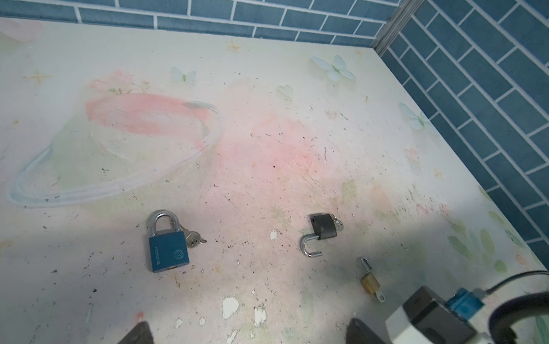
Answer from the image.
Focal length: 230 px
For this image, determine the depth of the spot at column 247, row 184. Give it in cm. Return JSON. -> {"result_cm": 32.6}
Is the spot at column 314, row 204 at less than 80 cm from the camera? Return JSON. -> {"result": true}
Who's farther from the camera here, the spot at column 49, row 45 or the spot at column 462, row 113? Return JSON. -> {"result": "spot at column 462, row 113"}
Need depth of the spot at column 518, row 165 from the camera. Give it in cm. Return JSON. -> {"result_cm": 57.6}
